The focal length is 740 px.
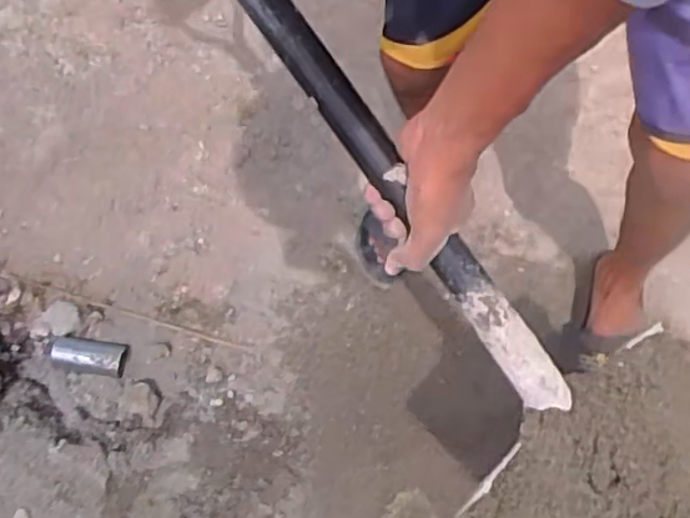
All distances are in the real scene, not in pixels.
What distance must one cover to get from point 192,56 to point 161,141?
0.16 m

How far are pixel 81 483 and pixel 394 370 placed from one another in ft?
1.48

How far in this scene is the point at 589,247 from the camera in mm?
1104

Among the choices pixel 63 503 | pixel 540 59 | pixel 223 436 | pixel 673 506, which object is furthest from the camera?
pixel 223 436

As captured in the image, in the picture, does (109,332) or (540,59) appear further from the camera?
(109,332)

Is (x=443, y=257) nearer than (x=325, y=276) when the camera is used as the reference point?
Yes

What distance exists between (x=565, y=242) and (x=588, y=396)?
531mm

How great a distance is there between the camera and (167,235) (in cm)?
114.5

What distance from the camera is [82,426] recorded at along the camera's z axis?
3.356 ft

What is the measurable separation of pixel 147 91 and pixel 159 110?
0.136 ft

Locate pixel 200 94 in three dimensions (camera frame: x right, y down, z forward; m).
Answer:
(-0.234, -0.267, 1.179)

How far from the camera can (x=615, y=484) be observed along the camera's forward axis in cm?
57.5

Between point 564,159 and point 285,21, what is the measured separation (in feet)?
2.33

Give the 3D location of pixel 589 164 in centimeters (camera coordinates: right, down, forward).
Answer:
(37.6, -14.7, 113.6)

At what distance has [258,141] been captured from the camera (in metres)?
1.15

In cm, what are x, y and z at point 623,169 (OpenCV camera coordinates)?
(42.6, -13.8, 113.4)

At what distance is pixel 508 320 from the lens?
23.08 inches

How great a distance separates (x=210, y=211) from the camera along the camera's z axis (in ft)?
3.74

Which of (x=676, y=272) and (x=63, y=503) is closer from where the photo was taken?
(x=63, y=503)

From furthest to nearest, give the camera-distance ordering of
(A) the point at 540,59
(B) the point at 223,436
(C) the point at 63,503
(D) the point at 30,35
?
(D) the point at 30,35, (B) the point at 223,436, (C) the point at 63,503, (A) the point at 540,59

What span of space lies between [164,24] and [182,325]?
1.657 ft

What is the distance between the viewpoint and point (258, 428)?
1.06 meters

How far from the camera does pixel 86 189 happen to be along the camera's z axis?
1147mm
